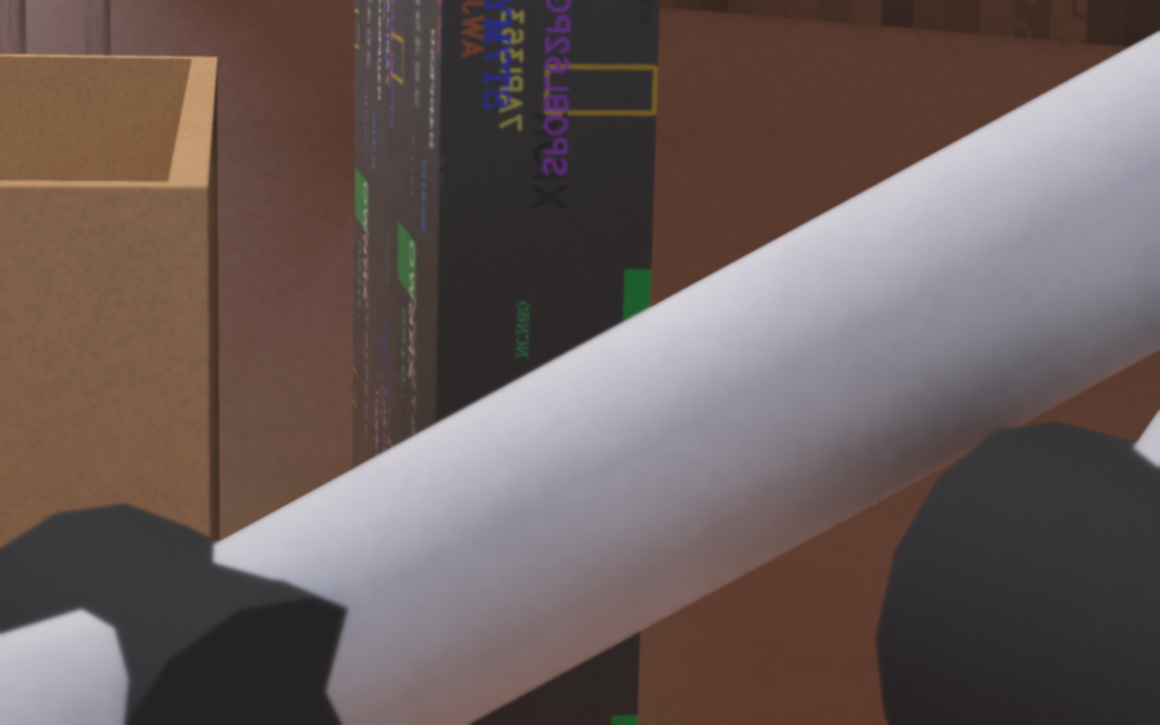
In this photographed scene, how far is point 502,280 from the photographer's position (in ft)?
1.843

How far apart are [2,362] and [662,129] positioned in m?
2.153

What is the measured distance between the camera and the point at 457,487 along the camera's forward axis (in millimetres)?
361

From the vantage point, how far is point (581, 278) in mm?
565

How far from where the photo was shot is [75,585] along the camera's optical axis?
369 millimetres

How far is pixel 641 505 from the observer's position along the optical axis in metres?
0.357

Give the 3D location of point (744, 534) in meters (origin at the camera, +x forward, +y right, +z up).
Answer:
(0.363, 0.024, -0.026)

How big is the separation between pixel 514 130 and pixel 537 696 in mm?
136

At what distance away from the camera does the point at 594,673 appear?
0.586 meters

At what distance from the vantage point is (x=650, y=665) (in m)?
0.876

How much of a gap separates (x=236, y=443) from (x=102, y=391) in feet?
2.343

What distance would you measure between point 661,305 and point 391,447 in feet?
0.948

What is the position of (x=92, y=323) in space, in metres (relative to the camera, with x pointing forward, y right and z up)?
(0.474, -0.095, 0.007)

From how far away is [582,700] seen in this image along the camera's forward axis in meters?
0.587

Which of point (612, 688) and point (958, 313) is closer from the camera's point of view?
point (958, 313)

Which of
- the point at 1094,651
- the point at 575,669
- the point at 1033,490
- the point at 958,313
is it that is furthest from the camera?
the point at 575,669

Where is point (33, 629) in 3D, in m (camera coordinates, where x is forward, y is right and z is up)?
(0.350, -0.079, -0.038)

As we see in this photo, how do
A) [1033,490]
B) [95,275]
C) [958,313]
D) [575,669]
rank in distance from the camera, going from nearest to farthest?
[1033,490]
[958,313]
[95,275]
[575,669]

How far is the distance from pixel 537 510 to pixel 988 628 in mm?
70

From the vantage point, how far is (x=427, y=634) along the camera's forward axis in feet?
1.173

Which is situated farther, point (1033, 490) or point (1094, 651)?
point (1033, 490)

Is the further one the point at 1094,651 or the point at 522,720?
the point at 522,720

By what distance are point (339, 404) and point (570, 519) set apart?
3.038ft
